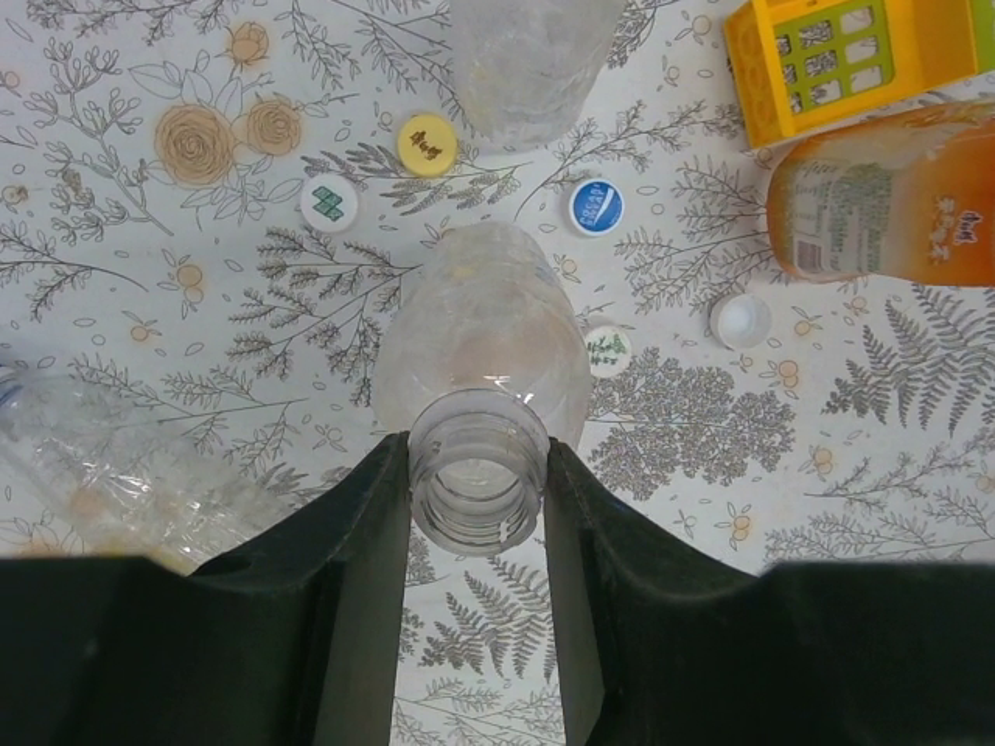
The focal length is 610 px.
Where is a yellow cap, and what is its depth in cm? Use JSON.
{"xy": [426, 143], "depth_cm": 29.8}
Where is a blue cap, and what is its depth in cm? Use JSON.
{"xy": [593, 207], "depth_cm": 30.4}
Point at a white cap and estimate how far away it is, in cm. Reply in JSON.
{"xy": [742, 320], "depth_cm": 32.7}
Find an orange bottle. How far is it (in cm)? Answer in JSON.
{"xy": [886, 195], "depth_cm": 21.3}
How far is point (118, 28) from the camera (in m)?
0.290
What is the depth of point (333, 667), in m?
0.070
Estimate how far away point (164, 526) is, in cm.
34.0
